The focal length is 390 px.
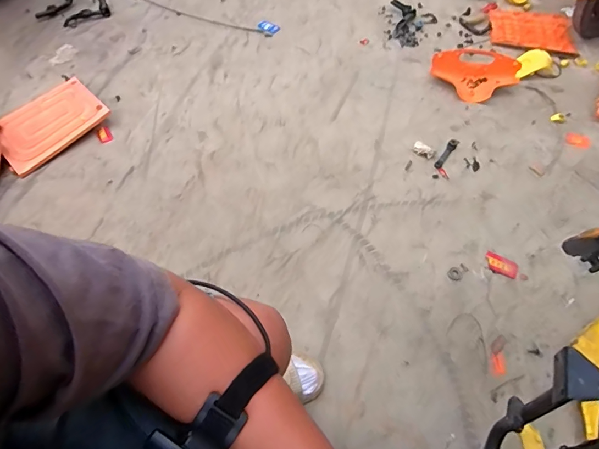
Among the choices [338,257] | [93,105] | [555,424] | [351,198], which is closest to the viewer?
[555,424]

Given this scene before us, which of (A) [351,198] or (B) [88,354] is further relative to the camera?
(A) [351,198]

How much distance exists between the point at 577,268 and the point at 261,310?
0.977m

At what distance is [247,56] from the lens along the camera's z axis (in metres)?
1.526

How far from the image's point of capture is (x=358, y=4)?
1733 millimetres

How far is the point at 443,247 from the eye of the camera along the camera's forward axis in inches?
41.81

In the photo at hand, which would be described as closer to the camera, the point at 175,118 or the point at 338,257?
the point at 338,257

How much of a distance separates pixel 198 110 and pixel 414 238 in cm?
84.6

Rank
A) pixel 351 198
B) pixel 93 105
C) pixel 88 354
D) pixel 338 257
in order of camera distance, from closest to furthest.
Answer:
pixel 88 354 < pixel 338 257 < pixel 351 198 < pixel 93 105

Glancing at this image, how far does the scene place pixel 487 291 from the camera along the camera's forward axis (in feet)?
3.275

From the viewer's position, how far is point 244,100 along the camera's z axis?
55.06 inches

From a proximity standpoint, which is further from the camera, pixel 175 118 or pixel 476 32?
pixel 476 32

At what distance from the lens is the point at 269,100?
1.390m

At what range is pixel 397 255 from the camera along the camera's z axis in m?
1.051

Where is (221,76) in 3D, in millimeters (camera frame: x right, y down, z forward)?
(-287, -543, 1449)

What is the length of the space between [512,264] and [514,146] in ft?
1.494

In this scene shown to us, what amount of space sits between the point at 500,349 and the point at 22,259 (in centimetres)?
96.5

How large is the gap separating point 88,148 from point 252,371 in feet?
3.778

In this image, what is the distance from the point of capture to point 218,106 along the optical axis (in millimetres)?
1381

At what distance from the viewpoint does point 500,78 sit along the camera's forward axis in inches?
55.15

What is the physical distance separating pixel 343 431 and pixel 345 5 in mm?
1665

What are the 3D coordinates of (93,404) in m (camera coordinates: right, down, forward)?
(-0.193, 0.169, 0.370)

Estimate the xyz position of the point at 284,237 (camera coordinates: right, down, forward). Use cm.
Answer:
(-4.1, 3.7, 108.3)
